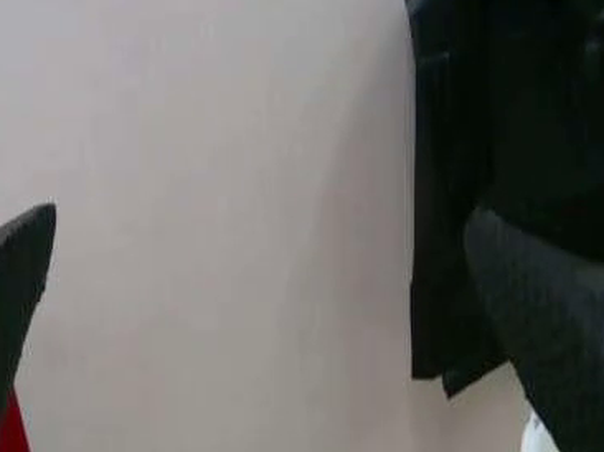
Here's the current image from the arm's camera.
The straight-line distance between the surface at x=144, y=441 and the surface at x=37, y=426 is 13.1 cm.
The surface at x=421, y=406 is at a depth of 61.2 cm.
From where the picture was taken, the surface at x=51, y=329 is about 57.5 cm away.
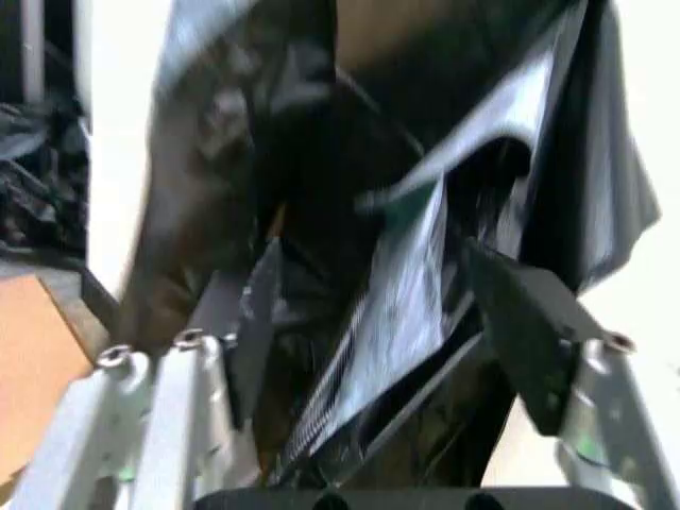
The straight-line distance between the surface at x=80, y=325 and the surface at x=27, y=96 is 53.9 cm.
The surface at x=30, y=152 is at a depth of 81.9 cm.
From where the picture was taken, the surface at x=639, y=83 is about 23.3 cm away.
